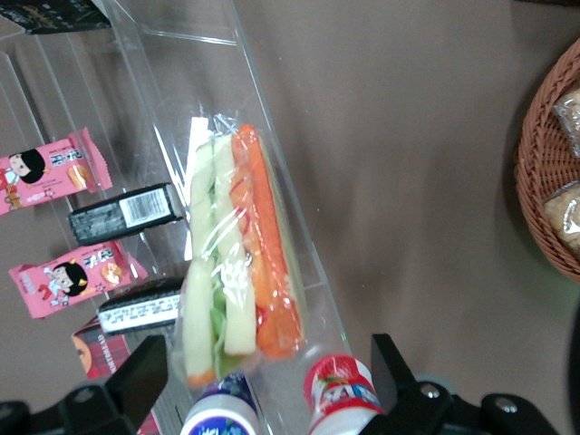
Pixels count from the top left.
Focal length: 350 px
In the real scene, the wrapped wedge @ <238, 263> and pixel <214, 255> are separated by 15 mm, point to point.
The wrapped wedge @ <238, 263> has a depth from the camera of 168 mm.
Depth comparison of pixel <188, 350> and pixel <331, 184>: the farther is pixel <331, 184>.
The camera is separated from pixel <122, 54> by 365 mm.
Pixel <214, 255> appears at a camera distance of 174 mm.
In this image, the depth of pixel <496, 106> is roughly 381 mm.
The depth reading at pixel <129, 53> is 366 mm.
